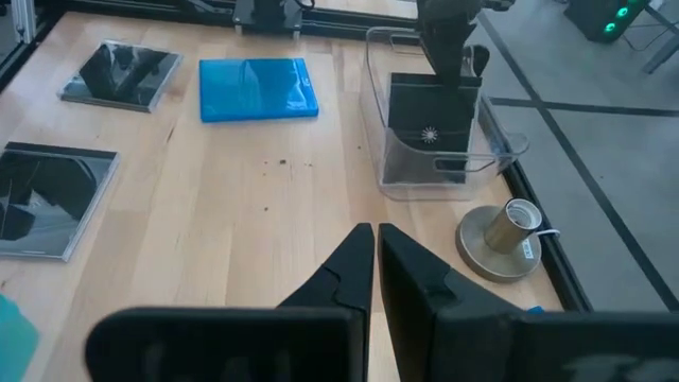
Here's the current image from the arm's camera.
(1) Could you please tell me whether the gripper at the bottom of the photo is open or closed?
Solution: The gripper looks closed, or very nearly so.
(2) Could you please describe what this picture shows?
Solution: A gripper is above a light wooden table holding flat black cases, a shiny blue item, a clear bin with a black item inside, and a small round metal base with a socket-like cylinder.
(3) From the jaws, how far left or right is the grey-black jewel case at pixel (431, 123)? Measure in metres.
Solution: Right 0.104 m.
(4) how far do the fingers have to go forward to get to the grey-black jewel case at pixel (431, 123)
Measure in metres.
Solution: 0.334 m.
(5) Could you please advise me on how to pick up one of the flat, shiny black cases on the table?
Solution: Gently, by its edges
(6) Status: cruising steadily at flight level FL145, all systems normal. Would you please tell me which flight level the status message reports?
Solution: The reported flight level is FL145.
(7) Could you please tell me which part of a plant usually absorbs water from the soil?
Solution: The roots
